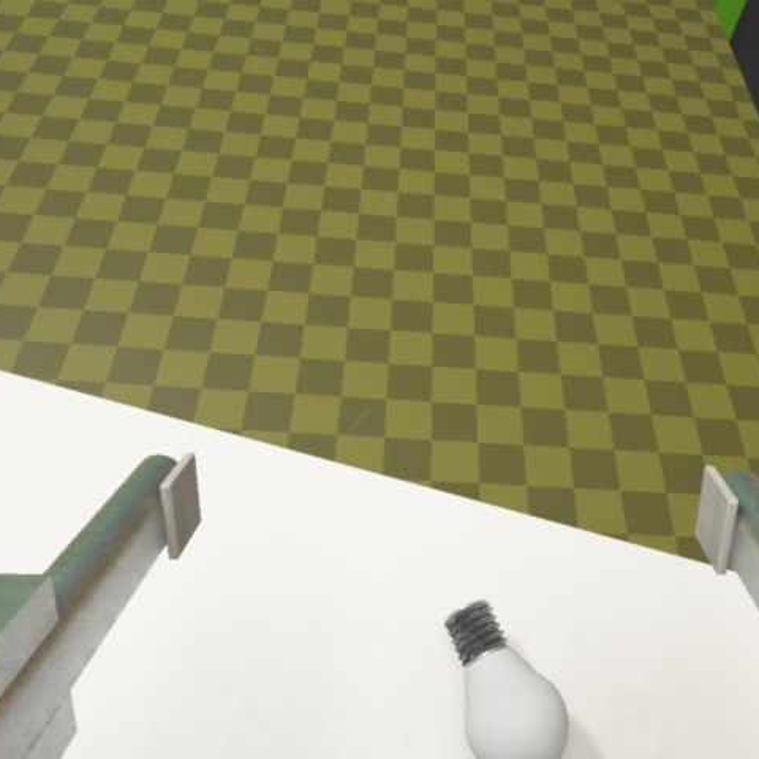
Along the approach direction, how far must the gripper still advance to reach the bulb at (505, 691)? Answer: 3.6 centimetres
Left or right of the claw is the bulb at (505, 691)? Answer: Right
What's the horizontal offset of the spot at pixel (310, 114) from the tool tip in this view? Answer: Left 8.0 centimetres
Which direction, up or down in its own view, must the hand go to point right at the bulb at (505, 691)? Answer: Down
